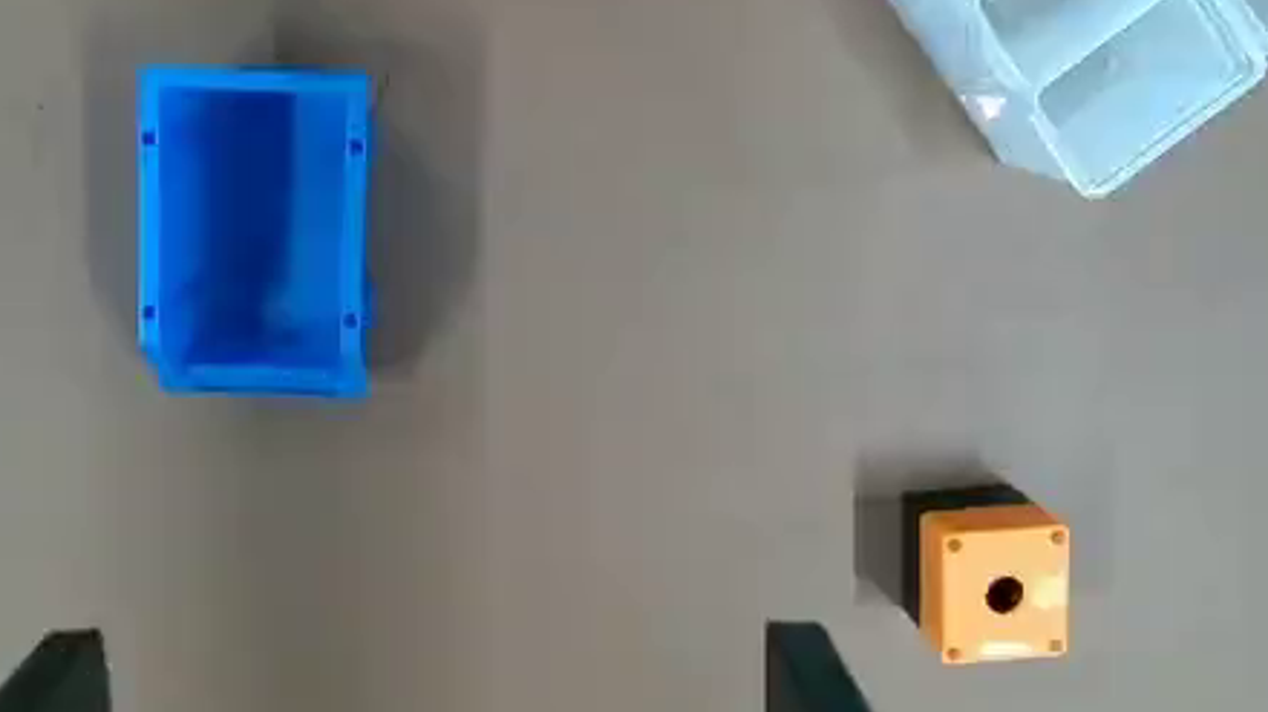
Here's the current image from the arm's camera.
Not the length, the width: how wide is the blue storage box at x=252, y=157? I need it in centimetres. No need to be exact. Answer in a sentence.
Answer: The blue storage box at x=252, y=157 measures 11 centimetres across.
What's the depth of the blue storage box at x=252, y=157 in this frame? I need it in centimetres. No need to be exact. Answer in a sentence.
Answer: Measured from the camera, the blue storage box at x=252, y=157 is 63 centimetres away.
